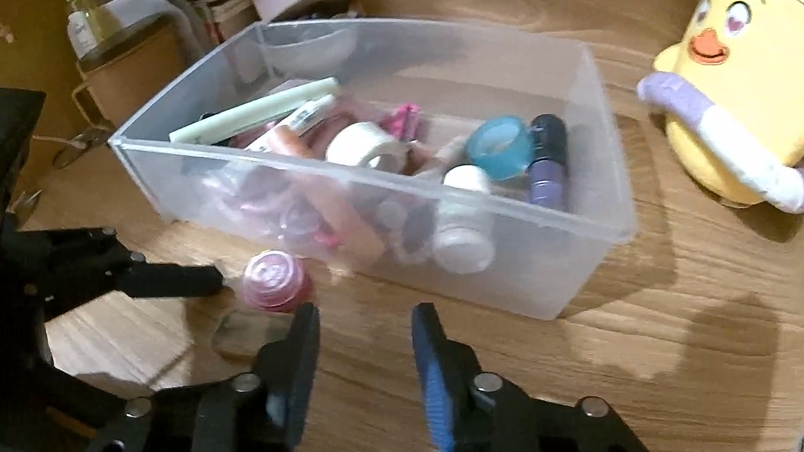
How far should the jaws open to grab the small pink-lidded round jar, in m? Reply in plain English.
Approximately 0.035 metres.
